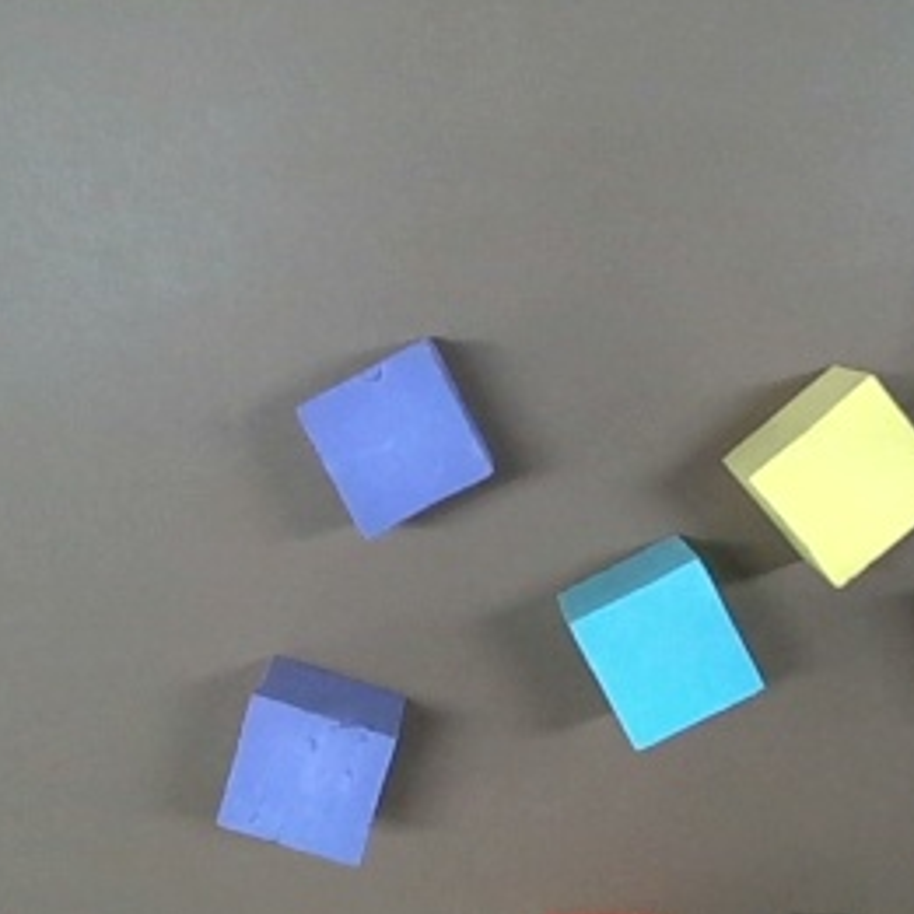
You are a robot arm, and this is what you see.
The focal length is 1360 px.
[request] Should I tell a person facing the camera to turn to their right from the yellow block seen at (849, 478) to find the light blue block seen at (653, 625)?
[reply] yes
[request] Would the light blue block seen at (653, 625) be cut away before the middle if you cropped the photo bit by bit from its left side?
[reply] no
